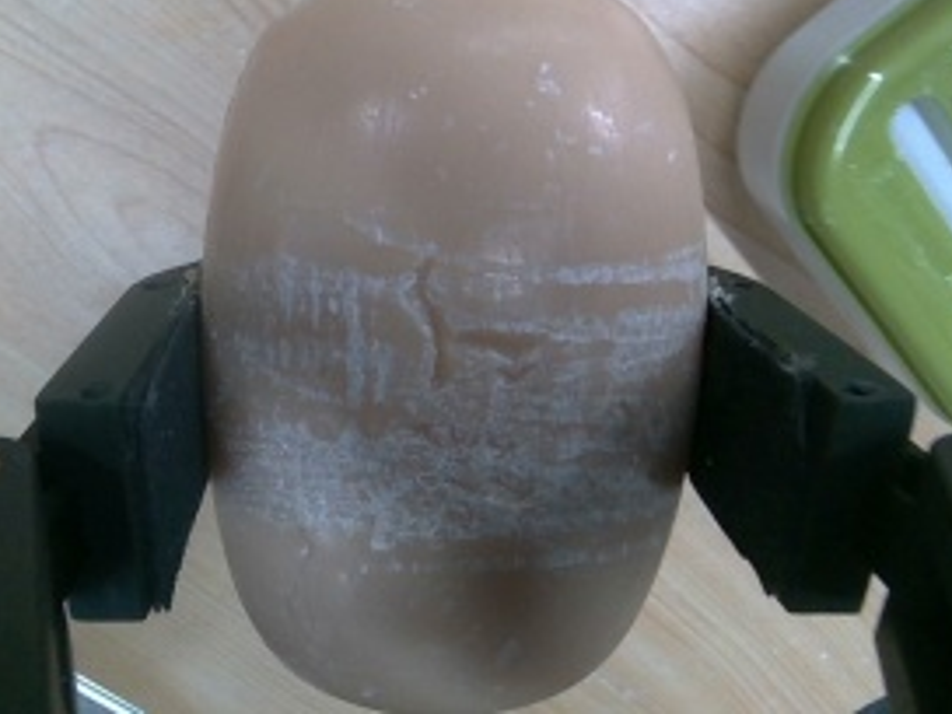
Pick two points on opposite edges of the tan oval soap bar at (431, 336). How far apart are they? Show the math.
Physical size ≈ 5.3 cm
Edge pixels: (208, 336), (698, 336)
Size in pixels = 698 − 208 = 490 px
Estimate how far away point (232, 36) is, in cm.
14.8
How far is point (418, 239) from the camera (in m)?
0.07
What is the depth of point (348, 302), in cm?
7.3
